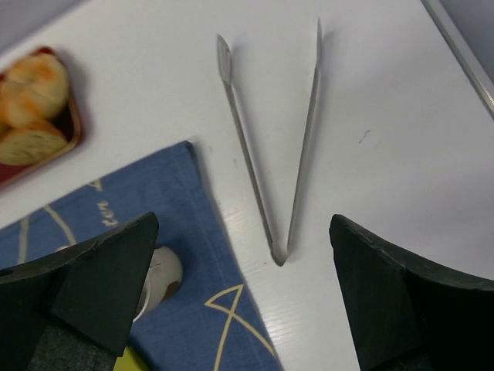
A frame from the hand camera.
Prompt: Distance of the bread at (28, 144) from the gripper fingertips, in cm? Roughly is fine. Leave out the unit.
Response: 37

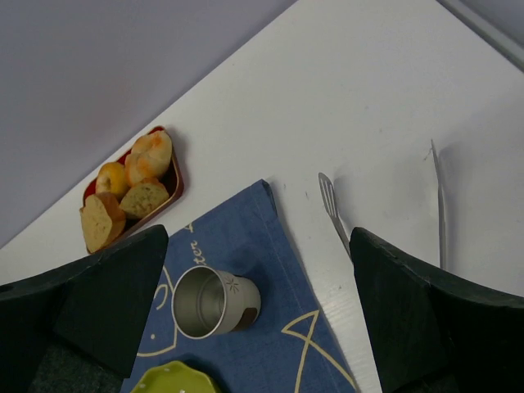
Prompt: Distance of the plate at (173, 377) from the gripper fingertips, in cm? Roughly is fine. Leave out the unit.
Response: 37

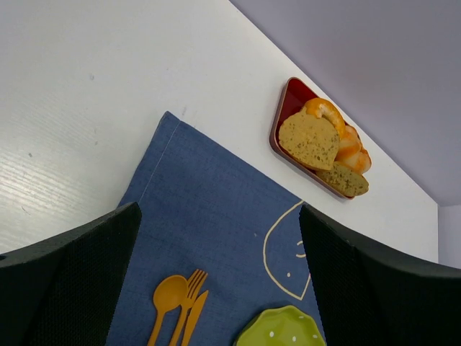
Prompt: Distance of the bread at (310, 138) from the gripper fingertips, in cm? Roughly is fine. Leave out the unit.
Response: 37

